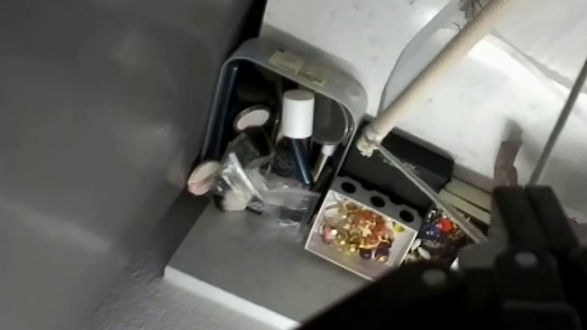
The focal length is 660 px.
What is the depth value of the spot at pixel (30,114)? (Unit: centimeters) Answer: It's about 38.6 cm away.
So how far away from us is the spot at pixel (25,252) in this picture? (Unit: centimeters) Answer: It's about 46.0 cm away.
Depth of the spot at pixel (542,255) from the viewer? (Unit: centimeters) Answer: The spot at pixel (542,255) sits about 12.5 cm away.
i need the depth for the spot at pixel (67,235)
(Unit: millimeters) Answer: Depth: 516 mm.
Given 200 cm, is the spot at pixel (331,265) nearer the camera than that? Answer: Yep.
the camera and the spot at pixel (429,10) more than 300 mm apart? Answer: Yep.
